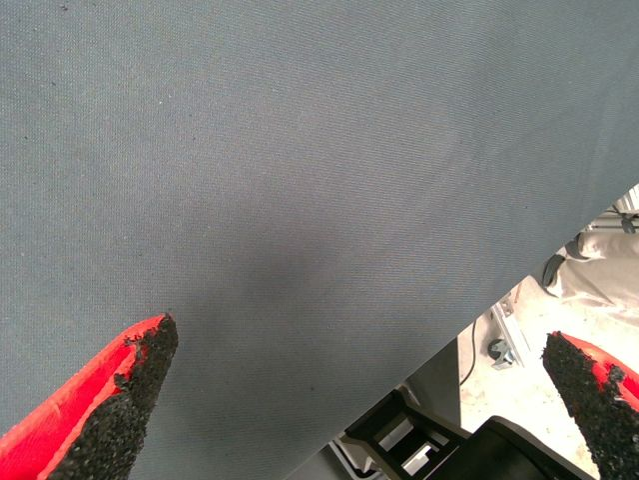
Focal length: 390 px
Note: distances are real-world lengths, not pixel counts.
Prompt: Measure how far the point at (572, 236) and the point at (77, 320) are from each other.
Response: About 0.246 meters.

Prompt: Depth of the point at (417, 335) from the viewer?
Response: About 0.187 meters.

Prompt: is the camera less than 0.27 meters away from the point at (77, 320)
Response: Yep.

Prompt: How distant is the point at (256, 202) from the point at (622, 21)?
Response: About 0.241 meters.

